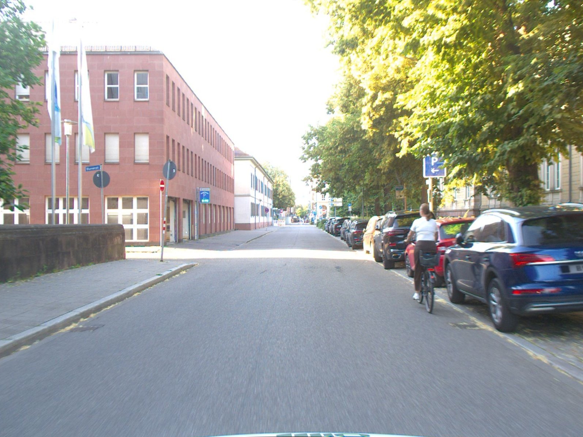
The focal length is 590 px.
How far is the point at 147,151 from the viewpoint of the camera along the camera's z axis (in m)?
29.9

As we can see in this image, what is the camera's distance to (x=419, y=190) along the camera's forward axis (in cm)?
3698

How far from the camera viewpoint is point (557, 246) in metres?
7.18

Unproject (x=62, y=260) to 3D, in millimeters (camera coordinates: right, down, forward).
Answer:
(-5967, 1051, 15302)

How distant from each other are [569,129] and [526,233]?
33.7 feet

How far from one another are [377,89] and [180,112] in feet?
39.0

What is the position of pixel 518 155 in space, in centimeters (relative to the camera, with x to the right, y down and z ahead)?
(690, -183, 1789)

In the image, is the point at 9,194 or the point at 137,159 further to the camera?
the point at 137,159

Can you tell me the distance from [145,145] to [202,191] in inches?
369

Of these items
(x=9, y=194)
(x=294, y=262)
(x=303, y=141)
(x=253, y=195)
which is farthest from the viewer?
(x=253, y=195)

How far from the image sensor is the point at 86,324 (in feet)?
31.0

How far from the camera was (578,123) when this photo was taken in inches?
719

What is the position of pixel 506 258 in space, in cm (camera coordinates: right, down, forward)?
(298, 53, 817)

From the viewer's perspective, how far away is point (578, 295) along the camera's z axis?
7378mm

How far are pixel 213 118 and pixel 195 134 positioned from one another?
9491mm

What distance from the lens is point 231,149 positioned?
63297mm

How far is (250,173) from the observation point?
7065 cm

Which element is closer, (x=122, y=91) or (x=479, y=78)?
(x=479, y=78)

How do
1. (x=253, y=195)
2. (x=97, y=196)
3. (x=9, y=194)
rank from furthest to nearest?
(x=253, y=195), (x=97, y=196), (x=9, y=194)

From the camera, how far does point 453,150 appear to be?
63.1 ft

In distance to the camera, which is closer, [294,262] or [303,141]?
[294,262]

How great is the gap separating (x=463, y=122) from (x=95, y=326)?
1286cm

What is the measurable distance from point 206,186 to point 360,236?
16.8 meters
